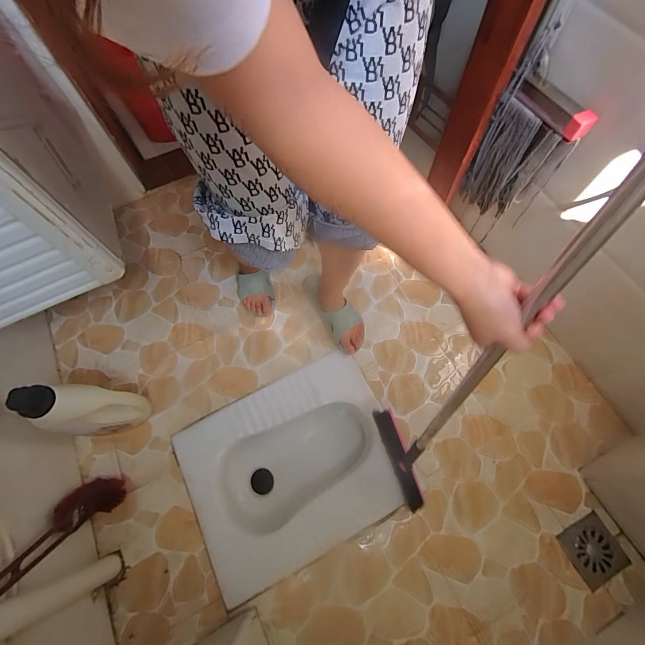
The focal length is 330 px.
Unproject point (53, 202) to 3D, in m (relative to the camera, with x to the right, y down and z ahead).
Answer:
(-0.379, -0.169, 0.461)

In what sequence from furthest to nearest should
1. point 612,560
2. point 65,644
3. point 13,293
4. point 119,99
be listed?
point 119,99 → point 612,560 → point 65,644 → point 13,293

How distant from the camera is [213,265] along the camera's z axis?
40.23 inches

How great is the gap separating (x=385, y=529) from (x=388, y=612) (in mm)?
154

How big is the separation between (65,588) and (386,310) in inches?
36.42

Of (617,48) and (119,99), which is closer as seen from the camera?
(617,48)

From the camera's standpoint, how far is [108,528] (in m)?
0.76

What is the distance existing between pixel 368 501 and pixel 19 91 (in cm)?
102.4

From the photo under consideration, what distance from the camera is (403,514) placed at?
756 millimetres

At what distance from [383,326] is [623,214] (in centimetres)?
74.4

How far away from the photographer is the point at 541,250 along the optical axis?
0.81 m

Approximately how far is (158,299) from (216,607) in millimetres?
786

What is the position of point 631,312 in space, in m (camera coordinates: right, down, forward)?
(0.661, -0.022, 0.701)

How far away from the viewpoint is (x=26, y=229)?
0.46 meters

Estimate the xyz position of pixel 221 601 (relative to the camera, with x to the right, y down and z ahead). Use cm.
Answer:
(-21.9, 60.4, 70.8)

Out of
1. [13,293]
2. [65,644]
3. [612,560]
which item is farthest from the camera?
[612,560]

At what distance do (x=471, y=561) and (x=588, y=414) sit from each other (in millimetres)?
476

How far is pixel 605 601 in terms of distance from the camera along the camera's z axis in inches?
27.70

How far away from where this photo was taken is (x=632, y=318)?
704 mm

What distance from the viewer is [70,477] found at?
30.50 inches

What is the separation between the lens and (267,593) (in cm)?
70.9
